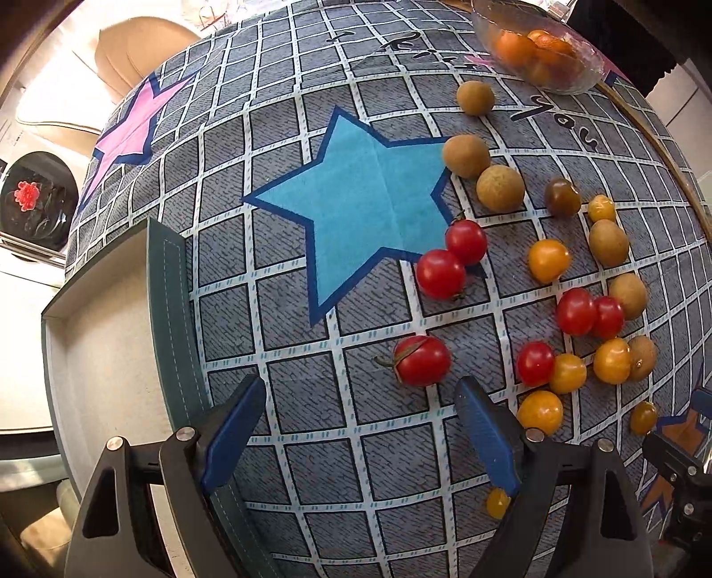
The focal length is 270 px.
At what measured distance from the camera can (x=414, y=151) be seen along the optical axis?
0.139 meters

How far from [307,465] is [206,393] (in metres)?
0.068

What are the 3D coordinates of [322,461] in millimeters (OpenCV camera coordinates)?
(-18, 78, 120)

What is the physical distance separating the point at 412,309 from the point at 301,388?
0.214 ft

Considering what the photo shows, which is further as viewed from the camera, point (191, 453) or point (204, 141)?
point (204, 141)

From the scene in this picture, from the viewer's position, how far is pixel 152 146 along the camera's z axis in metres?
0.175

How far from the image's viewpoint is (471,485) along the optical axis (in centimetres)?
10.9

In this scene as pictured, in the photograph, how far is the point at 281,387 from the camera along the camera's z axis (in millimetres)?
128

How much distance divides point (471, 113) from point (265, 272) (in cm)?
16.0

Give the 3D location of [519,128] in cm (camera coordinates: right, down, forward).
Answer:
(11.0, -11.9, 13.5)

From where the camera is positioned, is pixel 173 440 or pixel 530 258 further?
pixel 530 258

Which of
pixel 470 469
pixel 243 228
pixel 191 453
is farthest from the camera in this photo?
pixel 243 228

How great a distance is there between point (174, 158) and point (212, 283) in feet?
0.395

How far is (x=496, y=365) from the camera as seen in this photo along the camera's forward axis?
11.7 cm

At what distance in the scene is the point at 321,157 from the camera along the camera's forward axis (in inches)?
5.74

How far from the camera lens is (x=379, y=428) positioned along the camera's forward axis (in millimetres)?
120

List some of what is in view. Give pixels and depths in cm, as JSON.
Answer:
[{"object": "green-rimmed tray", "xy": [171, 311], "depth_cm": 12.0}, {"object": "grid-patterned cloth", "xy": [369, 427], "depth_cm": 12.0}]

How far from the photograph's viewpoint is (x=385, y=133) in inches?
5.65
